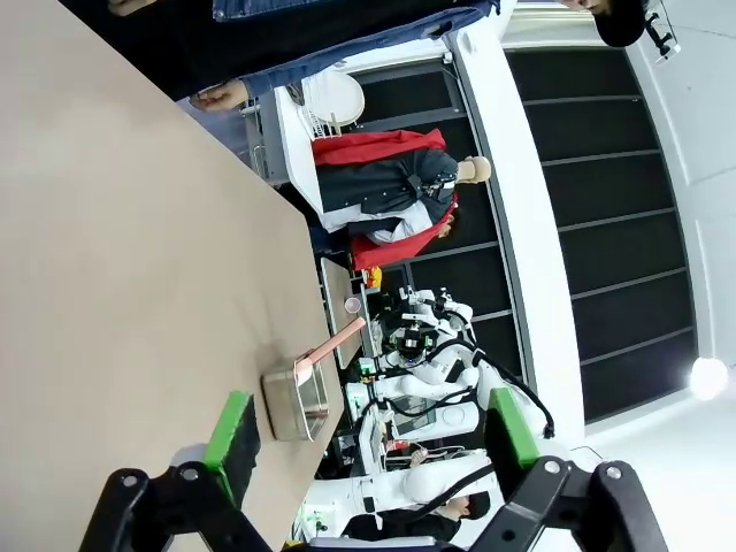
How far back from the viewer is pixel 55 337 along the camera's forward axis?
0.215m

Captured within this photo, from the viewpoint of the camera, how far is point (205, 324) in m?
0.444

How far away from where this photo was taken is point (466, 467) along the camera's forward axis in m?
1.026

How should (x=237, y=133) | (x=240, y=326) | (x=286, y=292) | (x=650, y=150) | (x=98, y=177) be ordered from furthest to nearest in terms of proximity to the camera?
(x=650, y=150), (x=237, y=133), (x=286, y=292), (x=240, y=326), (x=98, y=177)

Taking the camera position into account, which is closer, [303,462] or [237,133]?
[303,462]

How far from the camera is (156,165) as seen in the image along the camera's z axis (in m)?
0.389

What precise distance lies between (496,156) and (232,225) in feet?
14.325

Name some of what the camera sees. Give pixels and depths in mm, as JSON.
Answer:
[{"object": "pan", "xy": [297, 404], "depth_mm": 564}, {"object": "table", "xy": [115, 286], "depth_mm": 294}]

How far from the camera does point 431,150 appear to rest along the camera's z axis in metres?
1.970

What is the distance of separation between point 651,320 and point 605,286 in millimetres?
845

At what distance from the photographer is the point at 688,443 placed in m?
3.572

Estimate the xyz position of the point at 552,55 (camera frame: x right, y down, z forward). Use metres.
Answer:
(2.298, -2.809, 4.305)

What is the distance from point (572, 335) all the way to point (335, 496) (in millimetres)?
4226

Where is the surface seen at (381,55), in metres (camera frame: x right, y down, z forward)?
(0.164, -2.671, 4.441)

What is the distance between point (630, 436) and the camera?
4133mm

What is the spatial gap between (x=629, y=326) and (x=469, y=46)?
153.07 inches

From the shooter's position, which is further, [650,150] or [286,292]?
[650,150]

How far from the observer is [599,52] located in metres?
4.249
